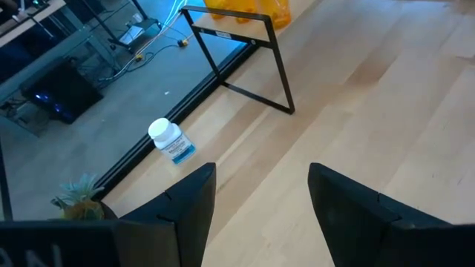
<question>I need to line up with the bottle at (172, 142). How far sideways?</question>
<answer>Left: 126 millimetres.</answer>
<question>How far forward, along the gripper's axis, is the bottle at (172, 142) from the tips of the jaws?</question>
<answer>286 millimetres.</answer>
